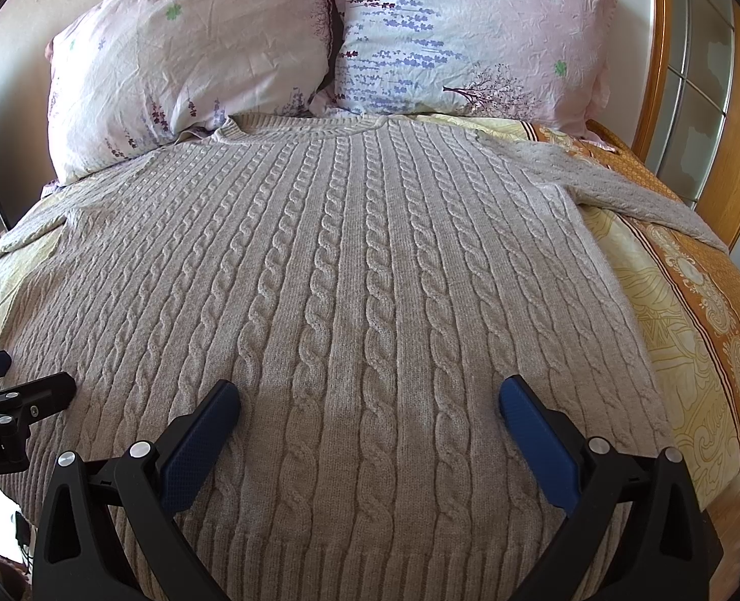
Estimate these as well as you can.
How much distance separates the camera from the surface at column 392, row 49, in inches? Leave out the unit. 12.2
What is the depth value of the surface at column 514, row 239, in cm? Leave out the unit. 14.8
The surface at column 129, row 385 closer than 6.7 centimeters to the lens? No.
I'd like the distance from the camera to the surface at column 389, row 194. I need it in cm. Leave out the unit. 18.0
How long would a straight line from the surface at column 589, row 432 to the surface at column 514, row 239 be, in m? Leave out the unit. 0.103
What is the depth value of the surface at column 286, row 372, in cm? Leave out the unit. 10.0
